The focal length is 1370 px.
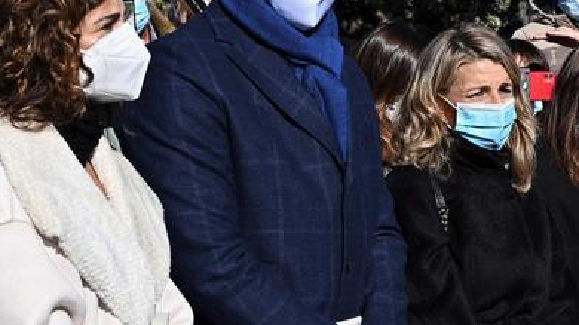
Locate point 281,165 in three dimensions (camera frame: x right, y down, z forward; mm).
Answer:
(-20, 8, 3500)

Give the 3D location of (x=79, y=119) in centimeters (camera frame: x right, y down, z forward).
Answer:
(-49, -10, 327)

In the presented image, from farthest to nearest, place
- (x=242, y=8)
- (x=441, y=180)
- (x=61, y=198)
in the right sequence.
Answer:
(x=441, y=180) > (x=242, y=8) > (x=61, y=198)

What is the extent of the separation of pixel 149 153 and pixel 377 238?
71 cm

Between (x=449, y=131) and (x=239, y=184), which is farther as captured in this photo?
(x=449, y=131)

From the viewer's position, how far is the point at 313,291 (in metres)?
3.51

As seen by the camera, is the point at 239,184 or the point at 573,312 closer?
the point at 239,184

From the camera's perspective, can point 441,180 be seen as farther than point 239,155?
Yes

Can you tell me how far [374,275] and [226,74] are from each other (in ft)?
2.28

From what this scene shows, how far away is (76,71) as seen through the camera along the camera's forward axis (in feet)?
10.3

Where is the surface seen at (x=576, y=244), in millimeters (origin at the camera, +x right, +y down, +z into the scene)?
(1008, 287, 4742)

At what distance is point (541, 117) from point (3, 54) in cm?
284

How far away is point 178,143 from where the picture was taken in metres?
3.44

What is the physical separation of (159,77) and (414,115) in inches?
47.4

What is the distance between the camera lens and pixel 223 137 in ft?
11.4

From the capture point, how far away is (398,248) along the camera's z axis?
3.85m

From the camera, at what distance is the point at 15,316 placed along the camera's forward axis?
2.88 meters

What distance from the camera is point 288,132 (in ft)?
11.6

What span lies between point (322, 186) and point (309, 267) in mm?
215

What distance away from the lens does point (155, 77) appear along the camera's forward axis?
353 cm

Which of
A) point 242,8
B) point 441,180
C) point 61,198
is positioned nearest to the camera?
point 61,198

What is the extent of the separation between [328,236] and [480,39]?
1268 millimetres

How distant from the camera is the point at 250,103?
3.53m
